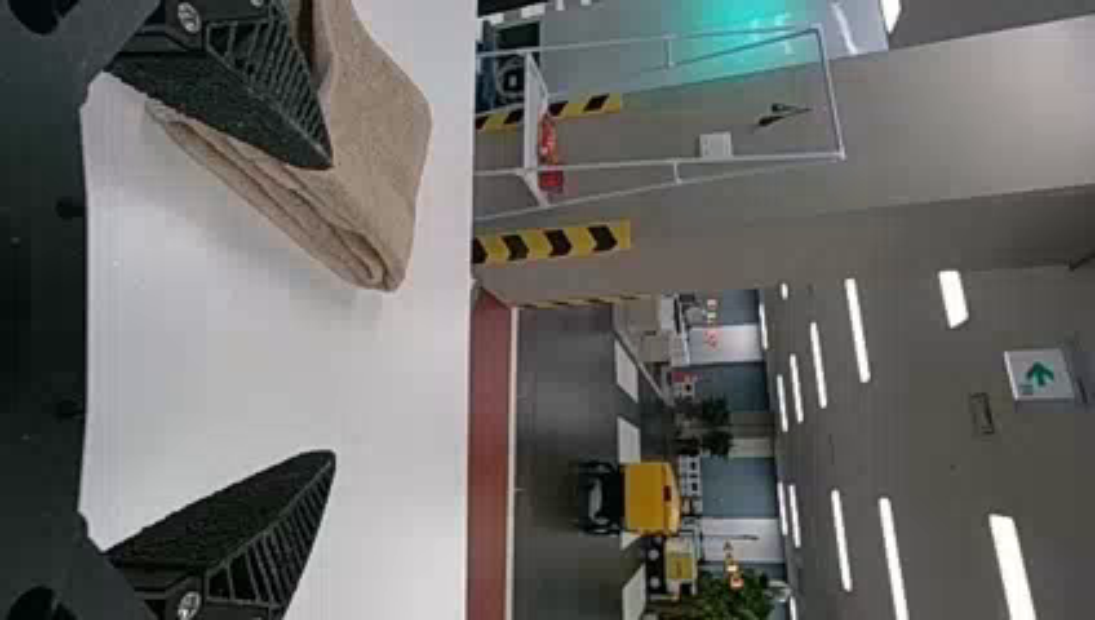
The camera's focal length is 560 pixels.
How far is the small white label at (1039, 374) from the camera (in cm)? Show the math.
True span ≈ 22.8 cm
Opposite edges: (1039, 350), (1039, 399)
Span in the image = 399 - 350 = 49 px
Distance = focal length * true span / span in the image = 560 * 22.8 / 49 = 260.6 cm
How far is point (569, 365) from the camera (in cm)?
453.9
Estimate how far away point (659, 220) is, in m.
2.27
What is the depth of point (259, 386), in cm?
34.3
